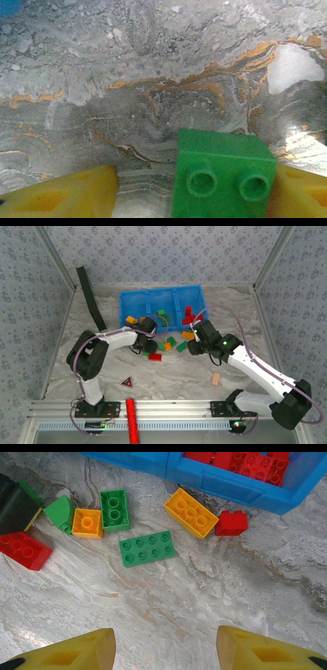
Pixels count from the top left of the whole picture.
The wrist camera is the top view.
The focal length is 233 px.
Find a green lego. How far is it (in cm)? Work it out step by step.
Pixel: (225, 184)
Edge pixels: (175, 179), (270, 189)
Span in the image = √((270 - 175)² + (189 - 179)²) = 96 px
Actual span ≈ 3.0 cm
Distance from the camera = focal length × actual span / span in the image = 233 × 3.0 / 96 = 7.3 cm
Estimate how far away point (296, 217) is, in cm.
6.5
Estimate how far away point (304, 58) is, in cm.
8.5
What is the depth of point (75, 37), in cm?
8.1
